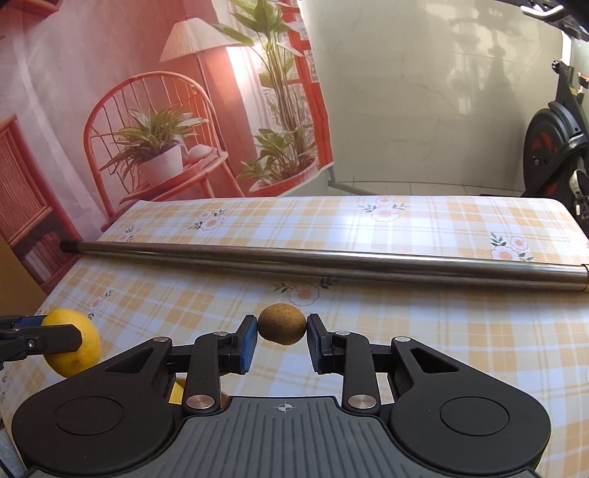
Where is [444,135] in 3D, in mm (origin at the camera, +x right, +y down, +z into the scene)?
(749, -563, 1025)

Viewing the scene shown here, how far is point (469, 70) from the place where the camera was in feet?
2.524

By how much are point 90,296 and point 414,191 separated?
4.339 ft

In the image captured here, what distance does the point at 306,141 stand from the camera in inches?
40.30

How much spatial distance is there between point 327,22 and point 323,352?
1295 millimetres

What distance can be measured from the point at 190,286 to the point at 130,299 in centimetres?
10.0

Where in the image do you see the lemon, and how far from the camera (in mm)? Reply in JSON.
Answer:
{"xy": [89, 342], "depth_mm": 152}

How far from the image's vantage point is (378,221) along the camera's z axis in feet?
1.107

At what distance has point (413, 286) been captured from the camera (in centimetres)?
24.7

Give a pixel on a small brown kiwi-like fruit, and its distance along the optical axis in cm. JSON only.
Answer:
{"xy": [281, 328], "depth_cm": 13.0}

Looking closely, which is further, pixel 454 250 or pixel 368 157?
pixel 368 157

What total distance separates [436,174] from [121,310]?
4.540 ft

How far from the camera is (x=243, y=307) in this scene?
28.3 cm

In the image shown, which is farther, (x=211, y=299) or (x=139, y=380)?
(x=211, y=299)

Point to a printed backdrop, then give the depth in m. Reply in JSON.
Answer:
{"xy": [166, 129], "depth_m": 0.674}

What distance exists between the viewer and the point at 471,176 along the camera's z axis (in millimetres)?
1095

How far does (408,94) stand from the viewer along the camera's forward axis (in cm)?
96.4

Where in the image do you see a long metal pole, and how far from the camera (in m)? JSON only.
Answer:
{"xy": [295, 259], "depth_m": 0.286}

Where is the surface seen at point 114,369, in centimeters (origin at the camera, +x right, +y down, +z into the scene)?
(-5.1, 3.4, 6.7)

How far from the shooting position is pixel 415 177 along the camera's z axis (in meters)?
1.221

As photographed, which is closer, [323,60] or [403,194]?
[323,60]

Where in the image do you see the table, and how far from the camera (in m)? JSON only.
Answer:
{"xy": [405, 220], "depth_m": 0.326}
